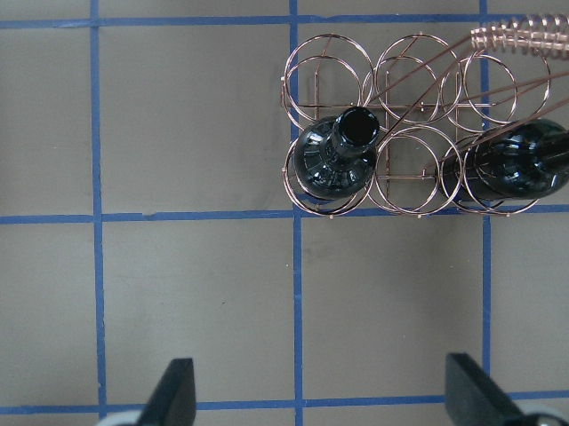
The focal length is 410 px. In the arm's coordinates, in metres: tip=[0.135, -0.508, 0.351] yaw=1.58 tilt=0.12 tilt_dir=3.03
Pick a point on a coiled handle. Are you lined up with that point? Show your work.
Coiled handle: pixel (538, 35)
Spot straight below the gripper: (293, 267)
Gap right in the image ≈ 0.106 m
Gap up in the image ≈ 0.139 m
Image right, in the arm's axes = (cos(yaw), sin(yaw)) = (cos(1.58), sin(1.58)) = (-0.009, 1.000)
Image up, in the arm's axes = (-sin(yaw), cos(yaw)) = (-1.000, -0.009)
Move = gap right · image right + gap up · image up = 0.106 · (-0.009, 1.000) + 0.139 · (-1.000, -0.009) = (-0.140, 0.105) m
Goal = tip + move = (0.135, -0.508) + (-0.140, 0.105) = (-0.005, -0.403) m
Length of the move = √((-0.140)² + 0.105²) = 0.175 m
Lined up (within 0.02 m)? 0.175 ≥ 0.02, so no
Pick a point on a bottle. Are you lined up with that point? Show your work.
Bottle: pixel (339, 172)
Spot straight below the gripper: (293, 267)
Gap right in the image ≈ 0.034 m
Gap up in the image ≈ 0.096 m
Image right, in the arm's axes = (cos(yaw), sin(yaw)) = (cos(1.58), sin(1.58)) = (-0.009, 1.000)
Image up, in the arm's axes = (-sin(yaw), cos(yaw)) = (-1.000, -0.009)
Move = gap right · image right + gap up · image up = 0.034 · (-0.009, 1.000) + 0.096 · (-1.000, -0.009) = (-0.096, 0.033) m
Goal = tip + move = (0.135, -0.508) + (-0.096, 0.033) = (0.039, -0.475) m
Length of the move = √((-0.096)² + 0.033²) = 0.102 m
Lined up (within 0.02 m)? 0.102 ≥ 0.02, so no
